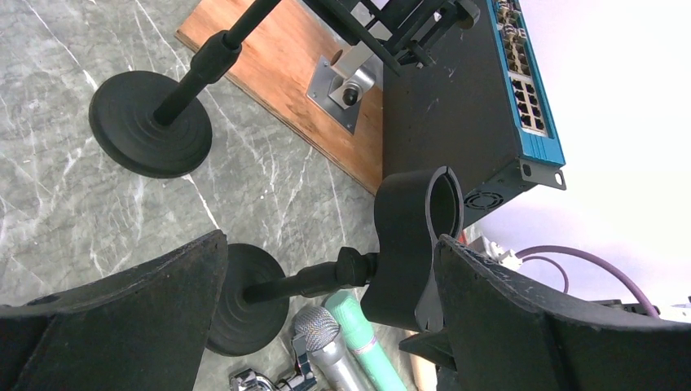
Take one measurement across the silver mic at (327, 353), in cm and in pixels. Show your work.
Physical size: about 3.8 cm
Edge pixels: (312, 361), (345, 344)
Apparent size = sqrt((345 - 312)^2 + (361 - 344)^2) = 37 px
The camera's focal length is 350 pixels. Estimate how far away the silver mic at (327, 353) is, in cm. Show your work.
Depth = focal length * physical size / apparent size = 350 * 3.8 / 37 = 35.9 cm
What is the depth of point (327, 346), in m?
0.37
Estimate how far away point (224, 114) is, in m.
0.41
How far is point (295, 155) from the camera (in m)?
0.47
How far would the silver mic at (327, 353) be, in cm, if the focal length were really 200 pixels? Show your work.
Depth = focal length * physical size / apparent size = 200 * 3.8 / 37 = 20.5 cm
